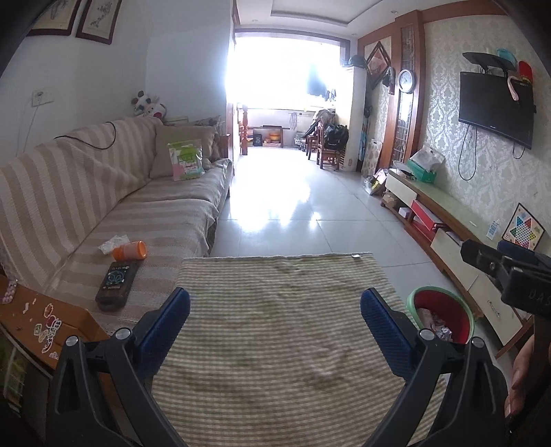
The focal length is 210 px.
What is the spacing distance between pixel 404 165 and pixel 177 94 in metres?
2.251

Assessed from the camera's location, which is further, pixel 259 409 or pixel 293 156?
pixel 293 156

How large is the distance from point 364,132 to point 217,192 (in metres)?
2.617

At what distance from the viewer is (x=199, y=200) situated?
1001mm

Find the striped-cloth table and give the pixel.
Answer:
(282,327)

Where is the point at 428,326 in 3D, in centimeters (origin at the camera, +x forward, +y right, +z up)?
(41.4, 40.8, -25.2)

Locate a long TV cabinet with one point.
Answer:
(448,220)

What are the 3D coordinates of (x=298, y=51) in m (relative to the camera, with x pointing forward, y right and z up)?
(2.913, 0.417, 3.411)

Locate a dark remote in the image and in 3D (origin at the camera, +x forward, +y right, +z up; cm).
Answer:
[117, 280], at (46.9, -45.2, -14.0)

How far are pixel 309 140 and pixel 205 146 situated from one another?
2.484 meters

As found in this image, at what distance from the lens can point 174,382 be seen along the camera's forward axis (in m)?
0.259

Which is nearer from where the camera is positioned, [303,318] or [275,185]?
[303,318]

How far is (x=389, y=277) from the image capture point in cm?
113.8

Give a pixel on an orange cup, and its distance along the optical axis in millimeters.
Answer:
(131, 250), 558 millimeters

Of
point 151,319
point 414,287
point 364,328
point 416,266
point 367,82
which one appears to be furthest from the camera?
point 367,82

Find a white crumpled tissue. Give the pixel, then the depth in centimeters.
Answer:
(114, 242), 64.2 centimeters

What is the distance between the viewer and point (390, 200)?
181.7 centimetres

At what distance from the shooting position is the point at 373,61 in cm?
215.2

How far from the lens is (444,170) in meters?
1.424

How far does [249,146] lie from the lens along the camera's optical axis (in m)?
4.234

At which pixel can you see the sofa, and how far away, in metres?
(103,193), 0.792 metres

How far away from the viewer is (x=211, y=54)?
1.340 m

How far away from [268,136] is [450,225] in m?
4.098
